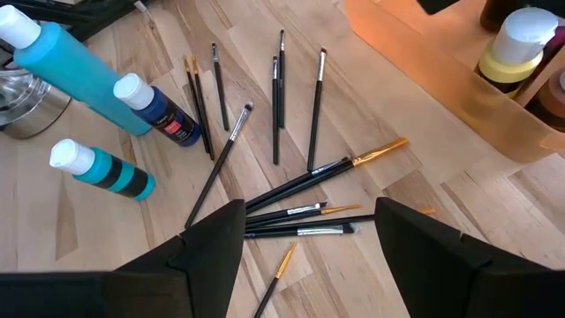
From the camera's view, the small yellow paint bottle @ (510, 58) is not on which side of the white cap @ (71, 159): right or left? left
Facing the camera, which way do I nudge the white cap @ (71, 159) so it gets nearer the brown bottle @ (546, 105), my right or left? left
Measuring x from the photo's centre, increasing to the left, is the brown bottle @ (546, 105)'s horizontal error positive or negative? negative
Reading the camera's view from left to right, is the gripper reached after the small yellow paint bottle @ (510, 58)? no
